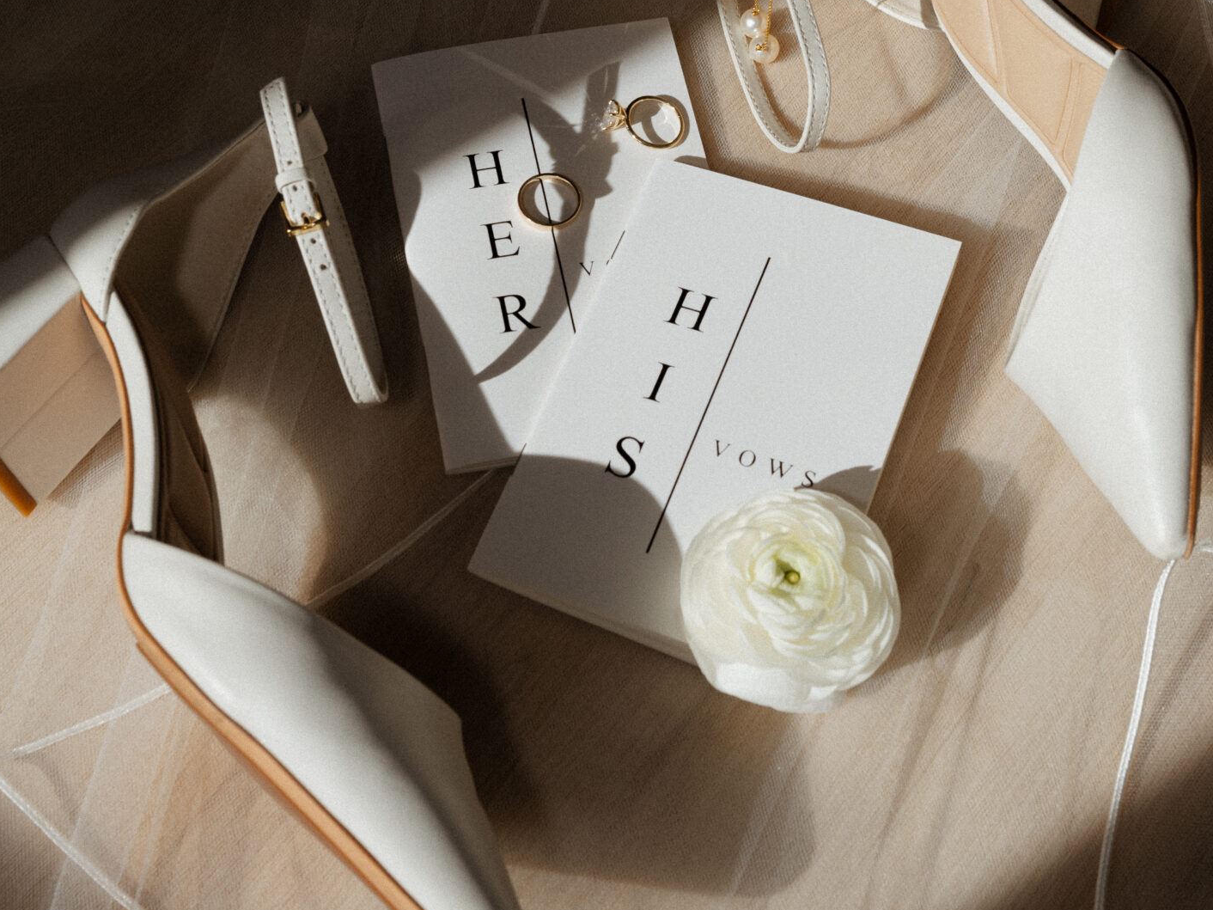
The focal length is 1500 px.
In this image, the depth of the white vow booklet at (713, 389) is roughly 18.2 in.
In this image, the depth of the white leather shoe upper at (1124, 310) is roughly 16.4 in.
In this image, the depth of the white block heel shoe at (1047, 79) is roughly 18.6 in.
In this image, the depth of the tan leather insole at (1003, 26) is roughly 19.0 in.
In this image, the depth of pixel (417, 42) is roughly 20.5 in.
In this image, the depth of pixel (819, 756) is roughly 16.9 in.
Pixel (82, 522) is at a depth of 18.0 in.
In camera coordinates, pixel (34, 725) has a depth of 17.1 in.
